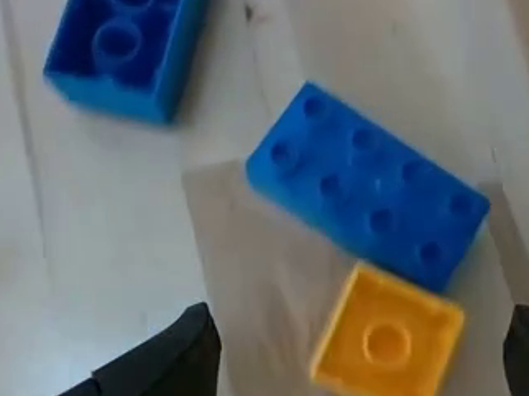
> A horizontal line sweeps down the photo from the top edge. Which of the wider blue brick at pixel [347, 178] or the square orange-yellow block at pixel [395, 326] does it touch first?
the wider blue brick
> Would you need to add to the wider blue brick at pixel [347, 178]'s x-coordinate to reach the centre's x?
no
